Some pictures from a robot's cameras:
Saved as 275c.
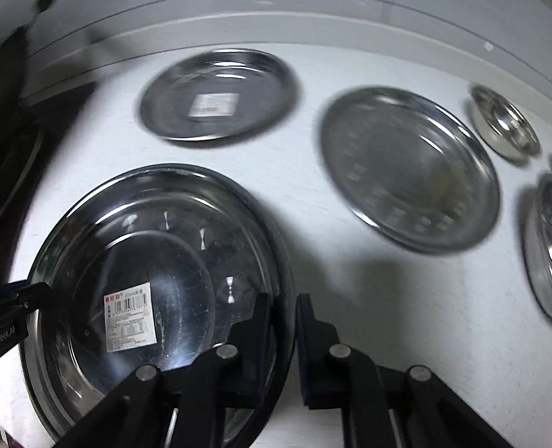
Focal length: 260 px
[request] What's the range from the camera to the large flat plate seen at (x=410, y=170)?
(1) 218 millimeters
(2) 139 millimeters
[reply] (1) 218 millimeters
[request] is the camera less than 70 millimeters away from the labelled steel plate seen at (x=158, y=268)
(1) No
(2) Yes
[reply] (1) No
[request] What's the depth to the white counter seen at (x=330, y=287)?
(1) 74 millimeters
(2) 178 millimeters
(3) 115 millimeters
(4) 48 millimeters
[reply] (2) 178 millimeters
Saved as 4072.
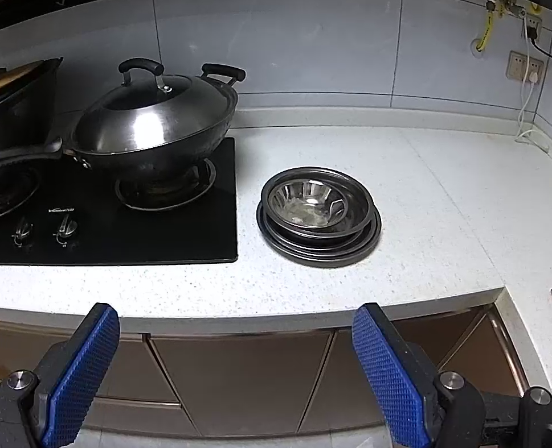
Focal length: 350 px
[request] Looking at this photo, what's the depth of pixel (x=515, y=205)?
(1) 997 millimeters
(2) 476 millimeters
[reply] (2) 476 millimeters
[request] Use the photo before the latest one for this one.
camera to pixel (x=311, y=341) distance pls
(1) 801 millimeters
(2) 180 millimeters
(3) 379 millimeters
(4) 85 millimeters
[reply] (4) 85 millimeters
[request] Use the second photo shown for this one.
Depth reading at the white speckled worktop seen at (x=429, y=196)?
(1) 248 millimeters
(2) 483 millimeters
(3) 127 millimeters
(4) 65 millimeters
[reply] (2) 483 millimeters
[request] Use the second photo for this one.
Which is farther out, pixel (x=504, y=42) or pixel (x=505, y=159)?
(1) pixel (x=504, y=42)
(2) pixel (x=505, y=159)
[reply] (1) pixel (x=504, y=42)
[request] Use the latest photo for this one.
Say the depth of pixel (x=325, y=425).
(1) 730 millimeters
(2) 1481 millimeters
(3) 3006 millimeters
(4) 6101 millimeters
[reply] (1) 730 millimeters
